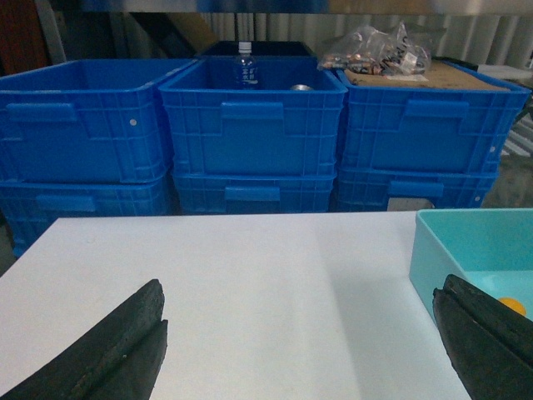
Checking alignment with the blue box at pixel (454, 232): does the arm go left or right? right
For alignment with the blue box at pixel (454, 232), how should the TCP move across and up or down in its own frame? 228 millimeters to the right / 182 millimeters down
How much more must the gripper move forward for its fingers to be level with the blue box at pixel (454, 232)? roughly 287 millimeters
